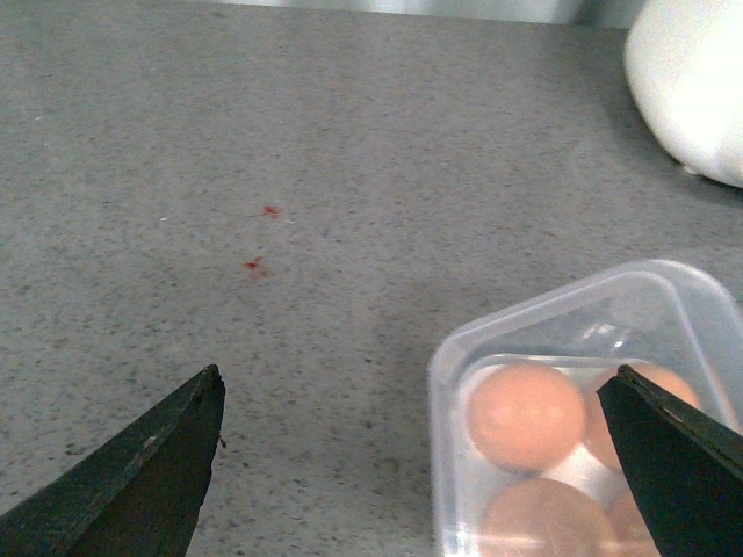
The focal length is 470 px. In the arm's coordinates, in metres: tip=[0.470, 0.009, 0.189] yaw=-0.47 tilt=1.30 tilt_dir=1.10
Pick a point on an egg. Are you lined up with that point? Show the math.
Egg: at (525, 411)
Where the gripper would land, going straight down: (384, 546)
Error right in the picture ≈ 0.052 m
Error up in the picture ≈ 0.034 m
Picture right, in the arm's axes = (cos(yaw), sin(yaw)) = (cos(-0.47), sin(-0.47)) = (0.892, -0.453)
Picture up, in the arm's axes = (-sin(yaw), cos(yaw)) = (0.453, 0.892)
Move = error right × picture right + error up × picture up = 0.052 × (0.892, -0.453) + 0.034 × (0.453, 0.892) = (0.062, 0.007) m
Goal = tip + move = (0.470, 0.009) + (0.062, 0.007) = (0.532, 0.016) m
Distance to move = √(0.062² + 0.007²) = 0.062 m
Lined up (within 0.02 m)? 0.062 ≥ 0.02, so no
